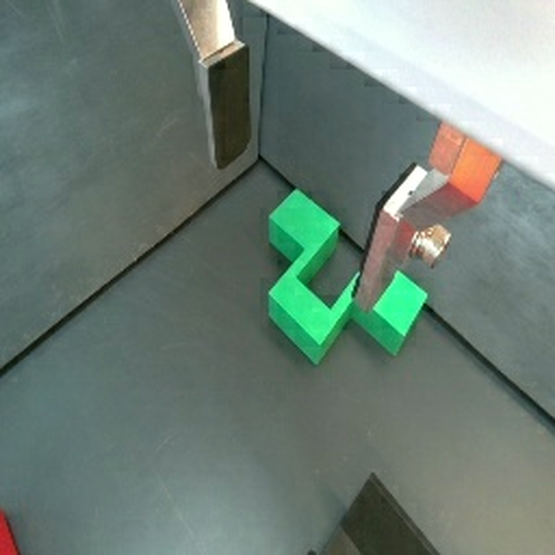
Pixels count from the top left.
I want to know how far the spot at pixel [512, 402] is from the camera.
298 mm
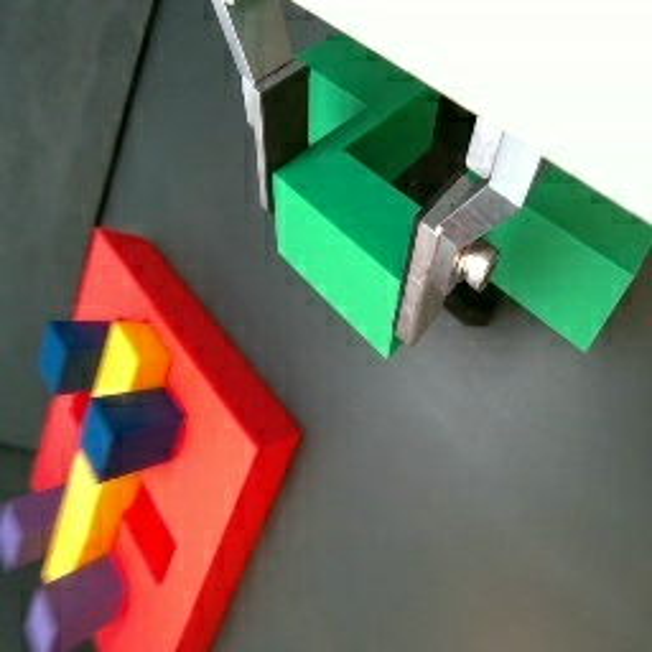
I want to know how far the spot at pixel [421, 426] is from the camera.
252 mm
